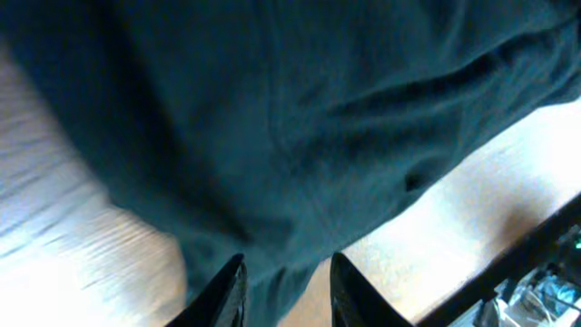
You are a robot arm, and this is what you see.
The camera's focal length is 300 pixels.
[request] Say the depth of point column 207, row 185. Roughly is fine.
[reply] 116 mm.
[request] which of point column 317, row 266 and point column 120, row 26 does the camera see from farther away
[reply] Point column 317, row 266.
[request] Order point column 508, row 307 and point column 92, row 303 by distance to the camera: which is closest?
[reply] Point column 92, row 303.
[request] What's the depth to point column 102, row 226? Roughly is fine.
[reply] 105 mm.
[request] I want to know how far point column 122, row 224 is from the camera. Roughly is fine.
[reply] 108 mm.
[request] I'd like to know the distance between point column 207, row 185 and point column 120, row 26. Roughly is fine.
[reply] 60 mm.
[request] Measure how far point column 92, row 303 and point column 317, row 266 are from each other. Roughly is fine.
[reply] 117 mm.
